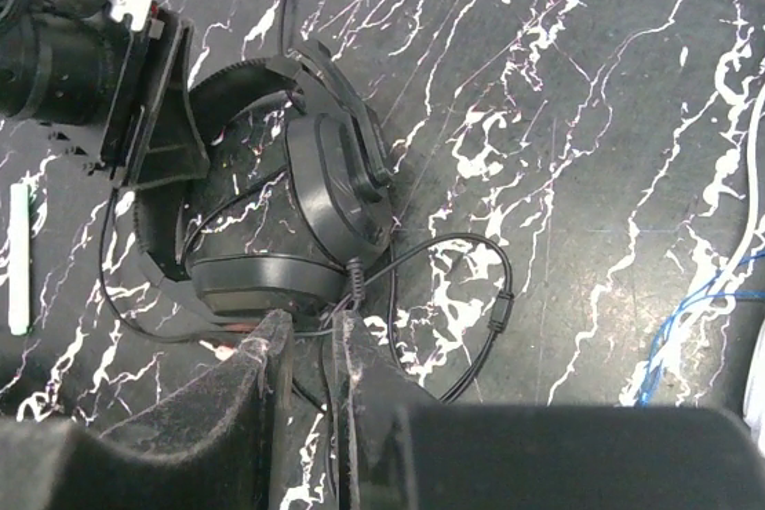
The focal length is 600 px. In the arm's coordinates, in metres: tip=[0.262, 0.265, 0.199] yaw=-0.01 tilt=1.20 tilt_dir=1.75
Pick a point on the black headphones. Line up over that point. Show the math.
Black headphones: at (235, 286)
Going straight down, the gripper lands at: (476, 373)
Gap right in the picture ~ -0.089 m
Gap up in the picture ~ 0.038 m
Picture right, in the arm's axes = (cos(yaw), sin(yaw)) = (cos(-0.01), sin(-0.01)) = (1.000, -0.010)
Picture up, in the arm's axes = (-sin(yaw), cos(yaw)) = (0.010, 1.000)
Move = gap right * picture right + gap up * picture up = -0.089 * (1.000, -0.010) + 0.038 * (0.010, 1.000) = (-0.089, 0.039) m
Goal = tip + move = (0.262, 0.265) + (-0.089, 0.039) = (0.173, 0.304) m
Distance to move = sqrt((-0.089)**2 + 0.039**2) = 0.097 m
Lined up before the move (within 0.02 m)? 0.097 >= 0.02, so no
